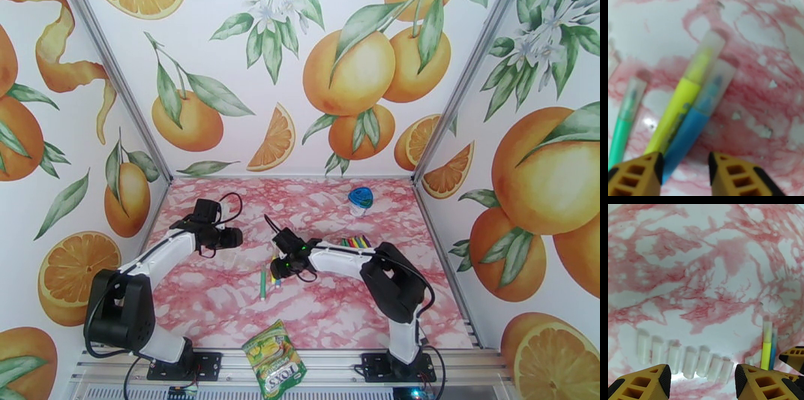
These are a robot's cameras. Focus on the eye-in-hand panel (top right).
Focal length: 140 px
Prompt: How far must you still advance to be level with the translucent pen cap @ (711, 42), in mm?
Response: 39 millimetres

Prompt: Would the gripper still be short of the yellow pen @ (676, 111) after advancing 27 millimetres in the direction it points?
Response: no

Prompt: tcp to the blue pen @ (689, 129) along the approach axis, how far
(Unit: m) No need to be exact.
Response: 0.01 metres

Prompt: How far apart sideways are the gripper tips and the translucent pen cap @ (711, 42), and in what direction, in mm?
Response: right 15 millimetres

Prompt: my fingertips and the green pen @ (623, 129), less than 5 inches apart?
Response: yes

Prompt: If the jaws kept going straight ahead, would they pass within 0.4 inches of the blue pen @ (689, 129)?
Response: no

